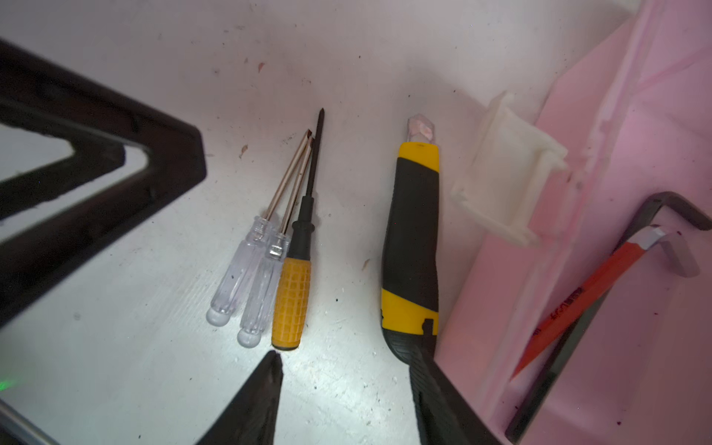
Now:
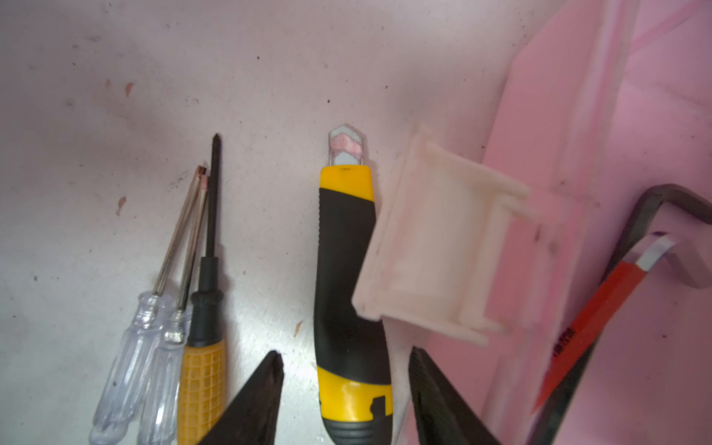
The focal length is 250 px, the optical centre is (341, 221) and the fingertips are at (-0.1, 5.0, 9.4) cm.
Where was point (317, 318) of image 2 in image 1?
[386, 251]
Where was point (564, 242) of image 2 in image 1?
[587, 183]
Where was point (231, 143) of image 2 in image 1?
[331, 117]
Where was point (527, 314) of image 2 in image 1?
[556, 226]
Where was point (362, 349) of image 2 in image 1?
[420, 279]
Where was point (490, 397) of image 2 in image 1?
[522, 284]
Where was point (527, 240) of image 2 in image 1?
[562, 182]
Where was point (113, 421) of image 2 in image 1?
[224, 307]
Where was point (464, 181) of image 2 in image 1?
[525, 140]
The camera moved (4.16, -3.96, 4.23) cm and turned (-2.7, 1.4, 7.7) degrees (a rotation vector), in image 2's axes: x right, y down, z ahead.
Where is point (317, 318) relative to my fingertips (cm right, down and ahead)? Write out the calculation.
In image 1: (386, 251)
Lens distortion: small
Without the rotation = (386, 251) rotated by (2.7, -1.4, -7.7) degrees = (382, 233)
Disparity in y = 233 - 318 = -85 px
Pixels from centre = 233 - 221 = 12 px
Depth = (focal length * move down - pixels from centre * move ahead) / disparity = (250 * (-3.96) - 12 * 4.23) / (-85) = (-990 - 50.76) / (-85) = -1040.76 / (-85) = 12.2 cm
Right of the camera ~ -1.2 cm
Down from the camera ~ 4.4 cm
Offset = (right, down, depth) - fingertips = (-1.2, 4.4, 12.2) - (-0.1, 5.0, 9.4) = (-1.1, -0.6, 2.8) cm
If I closed now, would that point be between the fingertips? no
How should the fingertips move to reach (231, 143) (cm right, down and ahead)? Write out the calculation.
In image 1: (331, 117)
Lens distortion: small
Without the rotation = (331, 117) rotated by (2.7, -1.4, -7.7) degrees = (310, 105)
Disparity in x = 310 - 231 = 79 px
Pixels from centre = 310 - 341 = -31 px
Depth = (focal length * move right - pixels from centre * move ahead) / disparity = (250 * 4.16 - (-31) * 4.23) / 79 = (1040 - (-131.13)) / 79 = 1171.13 / 79 = 14.8 cm
Right of the camera ~ -6.5 cm
Down from the camera ~ -4.3 cm
Offset = (right, down, depth) - fingertips = (-6.5, -4.3, 14.8) - (-0.1, 5.0, 9.4) = (-6.4, -9.3, 5.4) cm
If I closed now, would that point be between the fingertips? no
